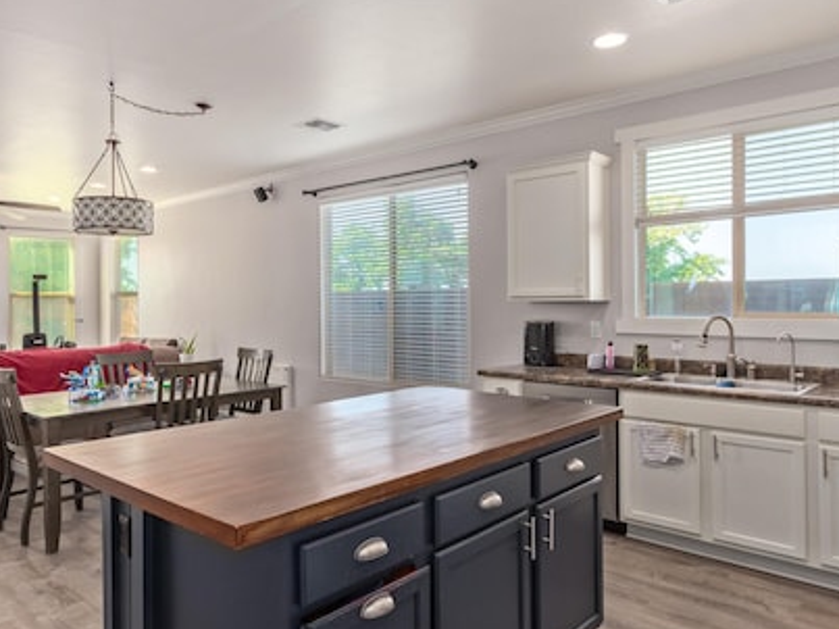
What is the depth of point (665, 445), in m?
3.482
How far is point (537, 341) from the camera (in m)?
4.465
